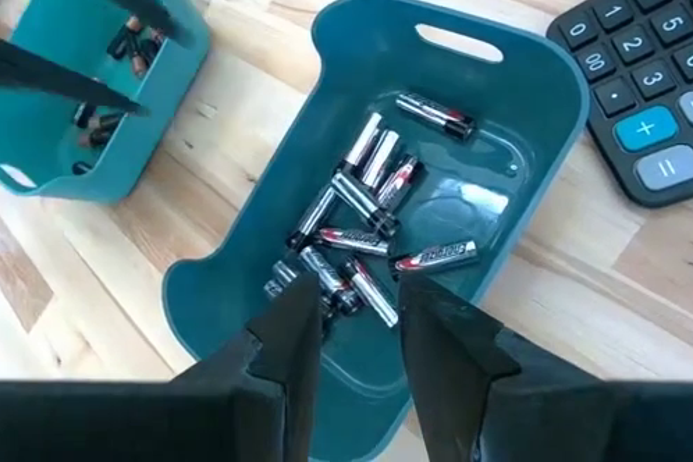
| finger-to-teal tray at x=479, y=191 gap | 17 centimetres. |
| fingertip-to-calculator lateral offset | Right: 16 centimetres. |
| the small battery at x=352, y=240 distance along gripper axis | 15 centimetres. |
| the calculator along-axis offset from the jaw tips | 14 centimetres. |
